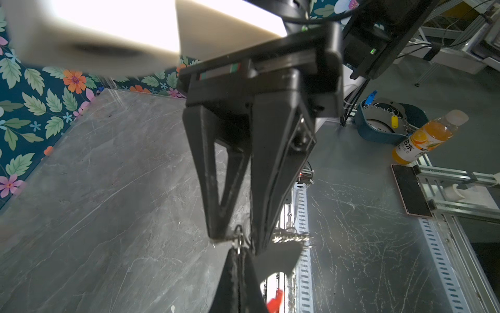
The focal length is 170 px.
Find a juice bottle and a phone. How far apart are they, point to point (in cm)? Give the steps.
Juice bottle: pixel (440, 128), depth ≈ 49.8 cm
Phone: pixel (415, 204), depth ≈ 54.2 cm
Difference in the image plane ≈ 21.6 cm
Depth difference = 54.2 − 49.8 = 4.4 cm
Distance = √(difference in the image plane² + depth difference²) = √(21.6² + 4.4²) = 22.0 cm
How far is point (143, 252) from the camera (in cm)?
44.4
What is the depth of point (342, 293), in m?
0.423
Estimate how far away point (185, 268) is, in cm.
43.2
